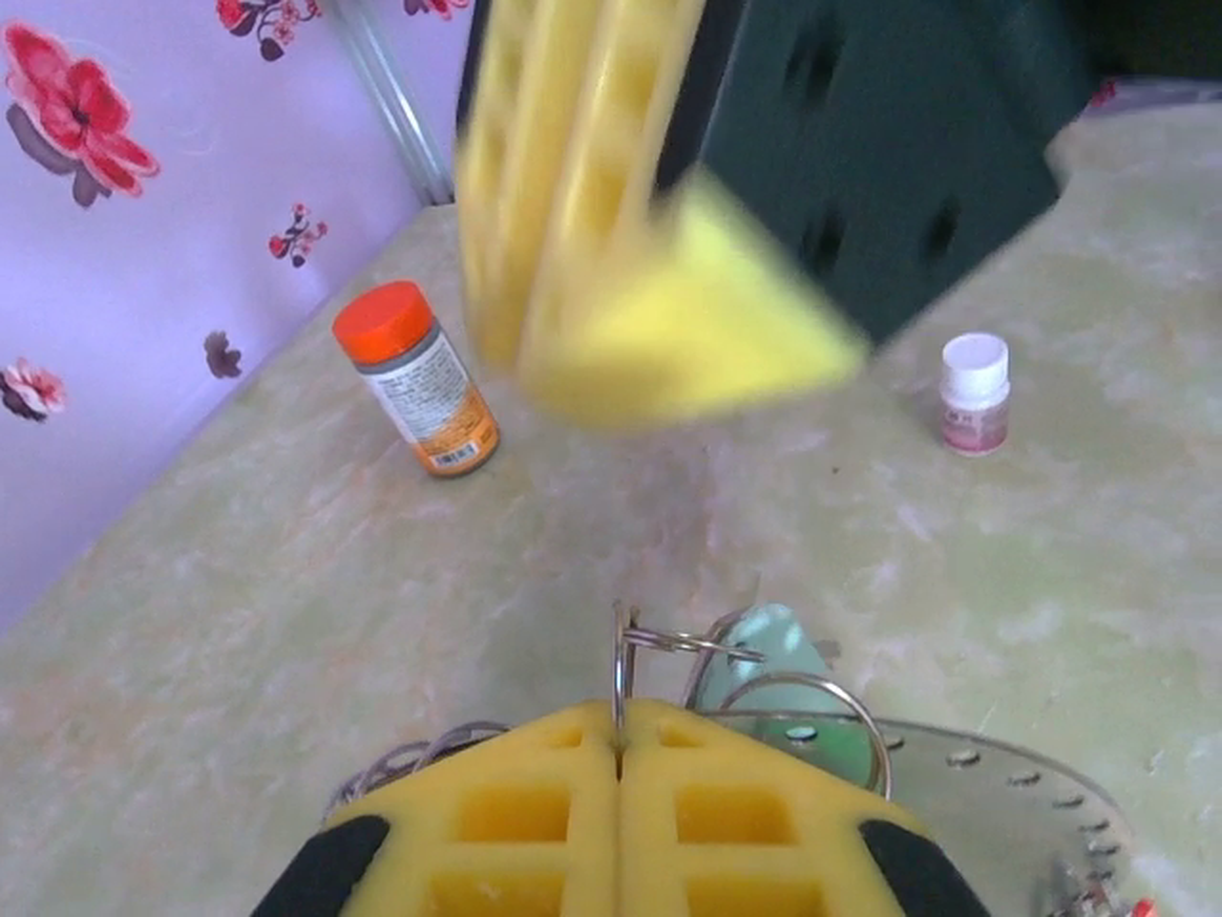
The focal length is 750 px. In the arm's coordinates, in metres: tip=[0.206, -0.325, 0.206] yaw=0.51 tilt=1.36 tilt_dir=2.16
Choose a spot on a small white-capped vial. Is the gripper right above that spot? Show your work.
Small white-capped vial: pixel (976, 392)
Spot straight below the gripper: below the picture
Offset right in the picture ≈ 0.105 m
Offset up in the picture ≈ 0.207 m
Picture right, in the arm's axes = (cos(yaw), sin(yaw)) = (cos(0.51), sin(0.51)) = (0.873, 0.488)
Picture up, in the arm's axes = (-sin(yaw), cos(yaw)) = (-0.488, 0.873)
Move = offset right × picture right + offset up × picture up = 0.105 × (0.873, 0.488) + 0.207 × (-0.488, 0.873) = (-0.009, 0.232) m
Goal = tip + move = (0.206, -0.325) + (-0.009, 0.232) = (0.197, -0.093) m
Distance to move = √((-0.009)² + 0.232²) = 0.232 m
Lined up (within 0.02 m)? 0.232 ≥ 0.02, so no
